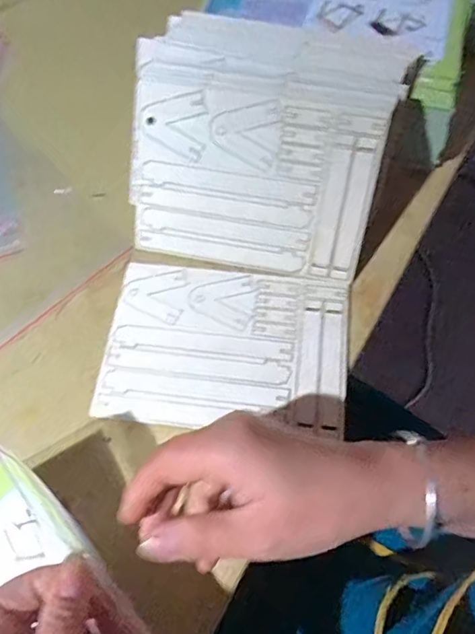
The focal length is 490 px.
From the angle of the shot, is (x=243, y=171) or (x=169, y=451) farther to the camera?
(x=243, y=171)

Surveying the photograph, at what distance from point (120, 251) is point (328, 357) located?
19.1 centimetres

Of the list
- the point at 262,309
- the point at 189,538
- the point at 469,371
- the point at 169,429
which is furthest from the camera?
the point at 469,371

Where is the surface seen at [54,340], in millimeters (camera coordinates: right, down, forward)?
(-141, 18, 381)

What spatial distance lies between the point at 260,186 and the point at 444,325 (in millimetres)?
1264

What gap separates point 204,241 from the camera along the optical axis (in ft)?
1.315

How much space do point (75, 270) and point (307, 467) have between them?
25.5 cm

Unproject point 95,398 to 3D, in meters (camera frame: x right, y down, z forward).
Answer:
(-0.103, 0.059, 0.358)

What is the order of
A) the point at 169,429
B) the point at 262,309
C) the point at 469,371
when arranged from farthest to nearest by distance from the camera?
the point at 469,371 → the point at 262,309 → the point at 169,429

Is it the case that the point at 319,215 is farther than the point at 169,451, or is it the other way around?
the point at 319,215

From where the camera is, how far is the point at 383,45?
0.376 m

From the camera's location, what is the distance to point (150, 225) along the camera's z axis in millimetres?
402

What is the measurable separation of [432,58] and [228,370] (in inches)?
10.96

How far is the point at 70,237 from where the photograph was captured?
41.9 centimetres

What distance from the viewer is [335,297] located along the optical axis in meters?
0.389

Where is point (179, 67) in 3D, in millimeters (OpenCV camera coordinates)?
(-42, -181, 359)

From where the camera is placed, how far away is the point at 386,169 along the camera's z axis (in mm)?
389

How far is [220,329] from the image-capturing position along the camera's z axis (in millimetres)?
380

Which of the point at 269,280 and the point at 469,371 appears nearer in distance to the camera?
the point at 269,280

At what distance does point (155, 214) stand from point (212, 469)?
222 millimetres

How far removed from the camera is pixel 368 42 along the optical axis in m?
0.379

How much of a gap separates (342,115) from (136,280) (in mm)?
199

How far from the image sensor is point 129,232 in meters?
0.416
